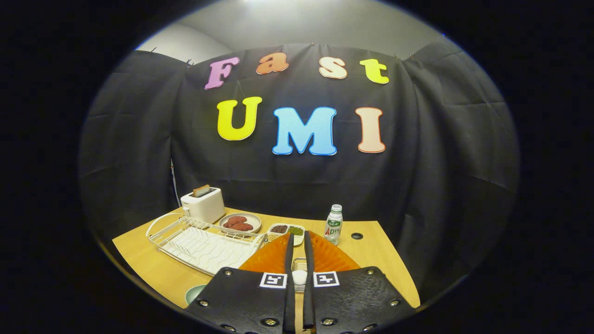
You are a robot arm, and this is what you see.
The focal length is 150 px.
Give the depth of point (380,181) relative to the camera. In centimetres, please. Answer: 77.9 centimetres
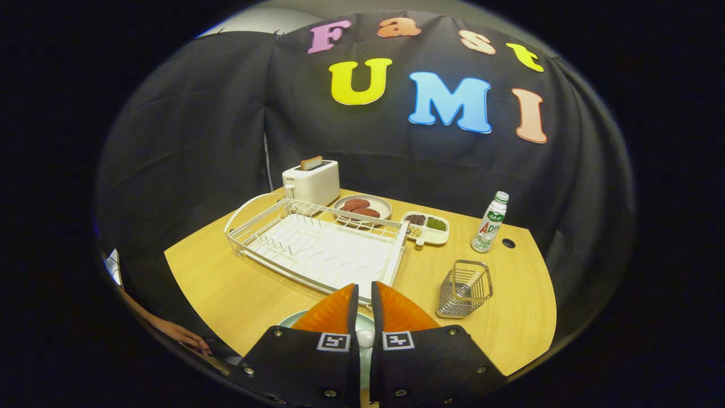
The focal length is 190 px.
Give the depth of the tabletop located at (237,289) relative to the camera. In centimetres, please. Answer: 30.2 centimetres
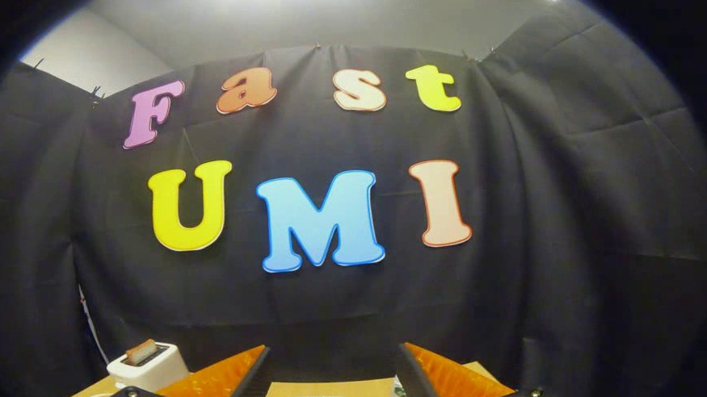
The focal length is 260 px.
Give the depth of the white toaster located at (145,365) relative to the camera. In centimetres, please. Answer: 31.5 centimetres
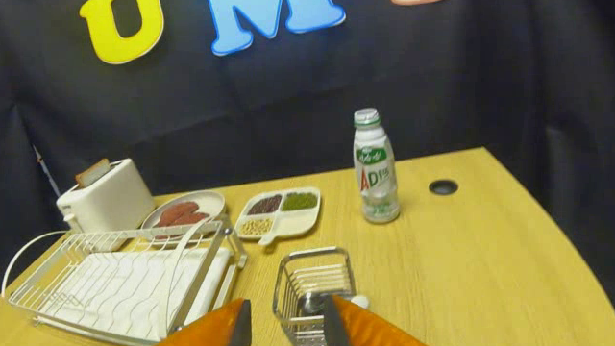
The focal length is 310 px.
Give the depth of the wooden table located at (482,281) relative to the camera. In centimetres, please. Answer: 32.1 centimetres
